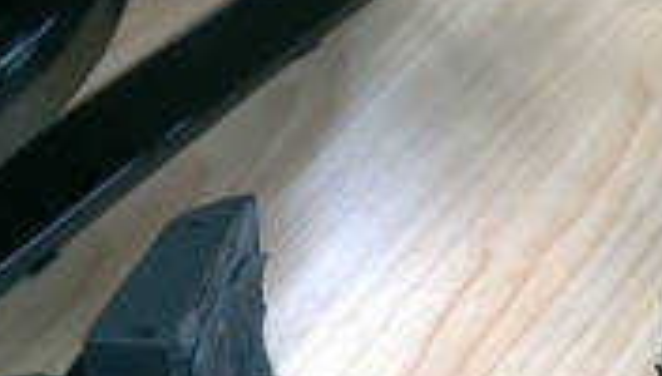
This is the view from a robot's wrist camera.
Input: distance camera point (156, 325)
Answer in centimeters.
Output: Roughly 7.6cm
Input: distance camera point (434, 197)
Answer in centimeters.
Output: Roughly 29.4cm
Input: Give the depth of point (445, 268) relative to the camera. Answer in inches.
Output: Roughly 10.9in
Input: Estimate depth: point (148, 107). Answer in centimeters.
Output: Roughly 27.0cm
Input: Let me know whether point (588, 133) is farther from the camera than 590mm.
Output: No
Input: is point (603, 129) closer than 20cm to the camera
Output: No
